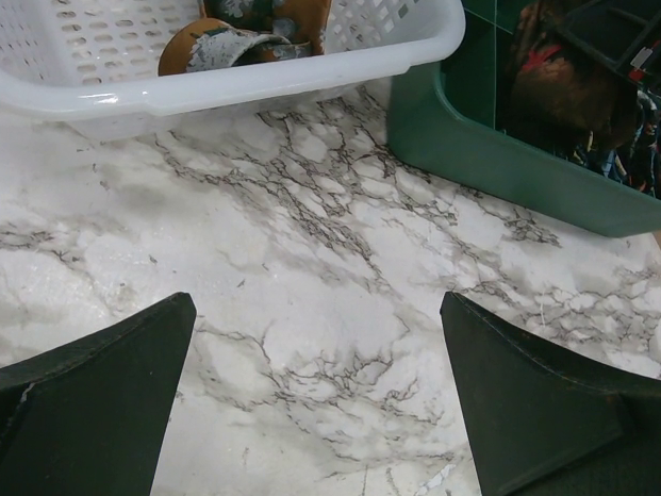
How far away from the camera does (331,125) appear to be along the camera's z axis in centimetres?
32.9

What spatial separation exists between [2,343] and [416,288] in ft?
0.855

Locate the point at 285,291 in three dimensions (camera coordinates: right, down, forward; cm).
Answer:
(-3.0, 2.9, 28.3)

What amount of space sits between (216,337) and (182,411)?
0.149 feet

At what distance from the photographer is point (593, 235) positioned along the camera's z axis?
1.364 ft

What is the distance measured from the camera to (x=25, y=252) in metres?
0.232

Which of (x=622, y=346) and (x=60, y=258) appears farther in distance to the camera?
(x=622, y=346)

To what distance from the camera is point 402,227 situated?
331 millimetres

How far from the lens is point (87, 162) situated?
256 mm

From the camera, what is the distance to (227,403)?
0.825 feet

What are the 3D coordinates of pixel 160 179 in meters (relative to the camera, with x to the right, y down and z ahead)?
(-0.110, -0.044, 0.270)

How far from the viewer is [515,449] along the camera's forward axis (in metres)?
0.090

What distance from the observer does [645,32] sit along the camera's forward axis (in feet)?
0.676

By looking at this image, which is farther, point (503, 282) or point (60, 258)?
point (503, 282)

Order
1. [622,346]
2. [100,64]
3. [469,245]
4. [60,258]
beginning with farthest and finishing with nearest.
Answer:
[622,346]
[469,245]
[100,64]
[60,258]

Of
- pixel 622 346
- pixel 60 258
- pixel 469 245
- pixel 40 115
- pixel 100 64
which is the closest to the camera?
pixel 40 115

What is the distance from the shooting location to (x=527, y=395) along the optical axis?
0.084 metres

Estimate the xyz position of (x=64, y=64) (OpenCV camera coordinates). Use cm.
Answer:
(-16.6, -11.4, 26.0)

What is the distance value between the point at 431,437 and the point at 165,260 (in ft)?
0.721

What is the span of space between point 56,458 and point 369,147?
0.979ft

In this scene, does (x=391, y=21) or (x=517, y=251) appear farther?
(x=517, y=251)

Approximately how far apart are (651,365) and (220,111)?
1.513 feet

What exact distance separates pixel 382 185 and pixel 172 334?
0.234 metres
